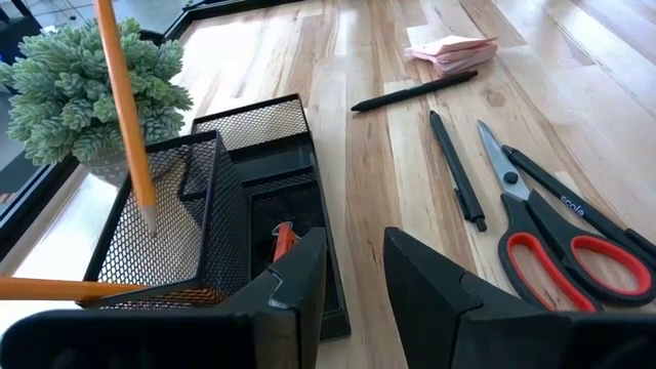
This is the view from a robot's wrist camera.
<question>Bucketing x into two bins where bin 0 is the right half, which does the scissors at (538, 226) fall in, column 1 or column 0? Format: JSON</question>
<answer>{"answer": "column 0"}</answer>
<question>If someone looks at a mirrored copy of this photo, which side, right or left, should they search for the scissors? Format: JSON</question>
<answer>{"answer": "left"}</answer>
